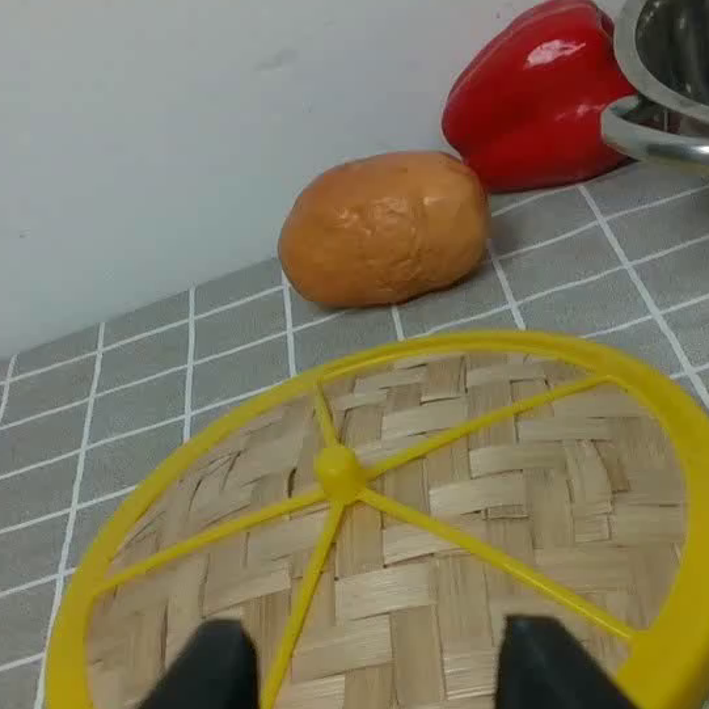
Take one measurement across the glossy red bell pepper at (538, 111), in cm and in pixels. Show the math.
Actual span ≈ 7.2 cm
Endpoints: (510, 23), (562, 184)
Apparent span = √((562 - 510)² + (184 - 23)²) = 169 px
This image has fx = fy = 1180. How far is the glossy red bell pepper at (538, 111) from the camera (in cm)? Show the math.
Depth = focal length · actual span / apparent span = 1180 · 7.2 / 169 = 50.3 cm
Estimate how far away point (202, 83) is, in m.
0.528
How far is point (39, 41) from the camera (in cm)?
50.7
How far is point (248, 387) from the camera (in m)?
0.487
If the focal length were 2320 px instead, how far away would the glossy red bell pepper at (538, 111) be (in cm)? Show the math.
Depth = focal length · actual span / apparent span = 2320 · 7.2 / 169 = 98.8 cm
